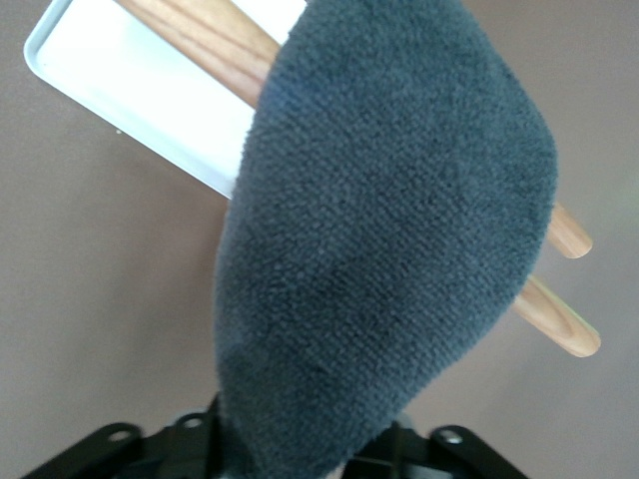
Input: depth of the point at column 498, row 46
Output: Approx. 24.2 cm
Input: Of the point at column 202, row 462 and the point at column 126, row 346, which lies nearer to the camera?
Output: The point at column 202, row 462
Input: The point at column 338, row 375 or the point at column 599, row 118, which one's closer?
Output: The point at column 338, row 375
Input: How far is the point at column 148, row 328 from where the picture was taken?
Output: Approx. 21.4 cm
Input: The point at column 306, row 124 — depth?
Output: Approx. 9.0 cm
